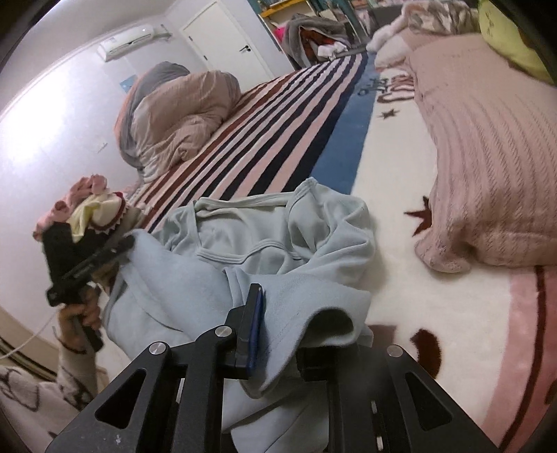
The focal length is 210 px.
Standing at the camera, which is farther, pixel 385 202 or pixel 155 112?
pixel 155 112

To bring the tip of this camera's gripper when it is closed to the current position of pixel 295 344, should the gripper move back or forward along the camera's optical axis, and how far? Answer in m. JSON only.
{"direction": "back", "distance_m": 0.060}

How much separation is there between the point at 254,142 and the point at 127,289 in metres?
0.411

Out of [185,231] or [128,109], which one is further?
[128,109]

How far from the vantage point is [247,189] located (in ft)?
1.094

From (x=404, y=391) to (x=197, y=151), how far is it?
2.592 ft

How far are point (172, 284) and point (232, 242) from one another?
8.5 centimetres

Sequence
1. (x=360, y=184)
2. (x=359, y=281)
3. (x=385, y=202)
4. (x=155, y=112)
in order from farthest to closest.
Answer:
(x=155, y=112), (x=360, y=184), (x=385, y=202), (x=359, y=281)

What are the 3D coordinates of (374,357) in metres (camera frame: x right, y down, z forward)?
(0.037, 0.043, 0.063)

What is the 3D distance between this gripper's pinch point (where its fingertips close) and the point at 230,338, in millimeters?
58

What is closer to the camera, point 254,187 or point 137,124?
point 254,187

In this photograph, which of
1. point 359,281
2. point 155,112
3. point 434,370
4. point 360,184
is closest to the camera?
point 434,370

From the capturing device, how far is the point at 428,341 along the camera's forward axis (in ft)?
0.318

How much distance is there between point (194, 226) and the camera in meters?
0.300

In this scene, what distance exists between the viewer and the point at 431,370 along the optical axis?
84 mm

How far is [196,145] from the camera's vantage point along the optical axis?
67.6 cm

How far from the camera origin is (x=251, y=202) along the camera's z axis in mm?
274

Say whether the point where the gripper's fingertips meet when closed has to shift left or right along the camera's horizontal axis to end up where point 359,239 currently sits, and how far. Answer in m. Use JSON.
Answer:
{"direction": "right", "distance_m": 0.062}

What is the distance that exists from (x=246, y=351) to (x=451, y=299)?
13.2 cm

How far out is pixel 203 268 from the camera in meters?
0.186

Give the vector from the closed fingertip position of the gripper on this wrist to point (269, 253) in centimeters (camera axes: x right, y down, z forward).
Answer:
(-0.4, -2.3, 6.4)

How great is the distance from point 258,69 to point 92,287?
340.4 cm

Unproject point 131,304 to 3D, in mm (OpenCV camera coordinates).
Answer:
(-180, 84, 221)

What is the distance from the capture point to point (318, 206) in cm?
19.4

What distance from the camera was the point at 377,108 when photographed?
0.313m

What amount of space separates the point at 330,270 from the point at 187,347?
0.343 feet

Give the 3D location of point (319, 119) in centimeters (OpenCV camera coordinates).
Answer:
(9.7, -24.6, 39.2)
